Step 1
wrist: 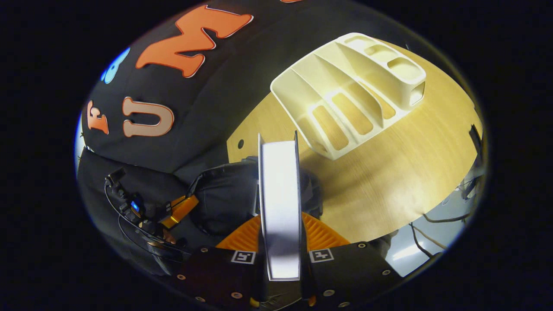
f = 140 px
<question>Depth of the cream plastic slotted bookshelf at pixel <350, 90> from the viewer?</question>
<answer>around 0.326 m</answer>
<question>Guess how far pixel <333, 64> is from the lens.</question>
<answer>around 0.257 m</answer>
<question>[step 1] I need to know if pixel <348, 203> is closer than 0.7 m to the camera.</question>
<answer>yep</answer>
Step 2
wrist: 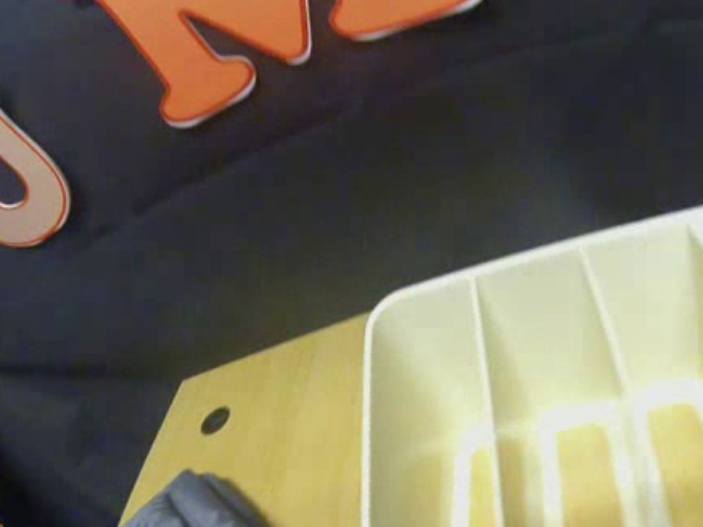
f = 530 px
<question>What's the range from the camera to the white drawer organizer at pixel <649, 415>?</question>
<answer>around 0.349 m</answer>
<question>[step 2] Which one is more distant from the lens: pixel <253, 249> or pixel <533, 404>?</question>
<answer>pixel <253, 249></answer>
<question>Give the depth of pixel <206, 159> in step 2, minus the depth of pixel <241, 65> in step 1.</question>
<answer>0.171 m</answer>
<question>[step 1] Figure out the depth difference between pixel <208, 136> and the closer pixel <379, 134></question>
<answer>around 0.478 m</answer>
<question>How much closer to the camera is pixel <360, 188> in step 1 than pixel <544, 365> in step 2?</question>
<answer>0.107 m</answer>
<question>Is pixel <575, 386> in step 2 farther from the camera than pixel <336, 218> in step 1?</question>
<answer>yep</answer>
